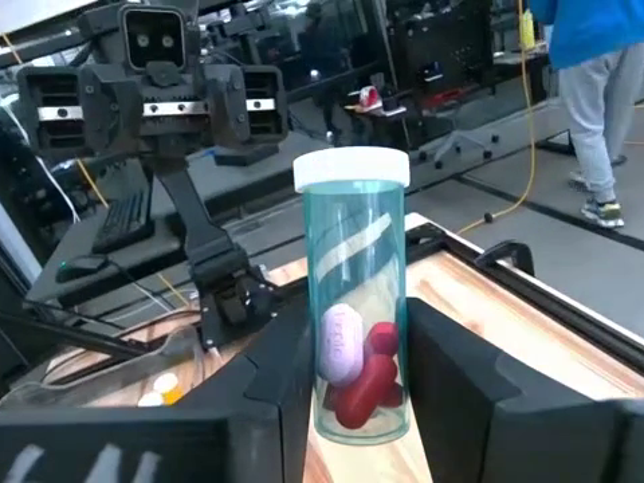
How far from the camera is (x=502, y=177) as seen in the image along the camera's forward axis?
3153mm

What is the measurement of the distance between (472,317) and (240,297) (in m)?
0.345

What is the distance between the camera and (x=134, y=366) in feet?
2.139

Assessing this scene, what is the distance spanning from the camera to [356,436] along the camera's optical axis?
0.089 metres

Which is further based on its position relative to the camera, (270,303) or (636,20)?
(636,20)

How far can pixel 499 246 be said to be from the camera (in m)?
0.649

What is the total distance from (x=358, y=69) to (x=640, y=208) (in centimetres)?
230.1

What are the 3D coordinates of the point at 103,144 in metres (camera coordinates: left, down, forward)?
(0.152, -0.068, 0.302)

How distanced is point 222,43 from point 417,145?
2.937m

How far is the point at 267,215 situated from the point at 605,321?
3291 millimetres

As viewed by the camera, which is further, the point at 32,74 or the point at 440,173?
the point at 440,173

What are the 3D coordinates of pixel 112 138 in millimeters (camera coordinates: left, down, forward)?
(148, -72, 304)

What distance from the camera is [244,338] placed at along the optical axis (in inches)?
27.11

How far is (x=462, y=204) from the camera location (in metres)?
2.963

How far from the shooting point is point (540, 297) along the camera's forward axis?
56.3cm

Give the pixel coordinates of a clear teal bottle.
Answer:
(354,314)

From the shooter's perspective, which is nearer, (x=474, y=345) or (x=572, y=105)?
(x=474, y=345)

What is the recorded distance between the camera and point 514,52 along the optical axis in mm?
2629
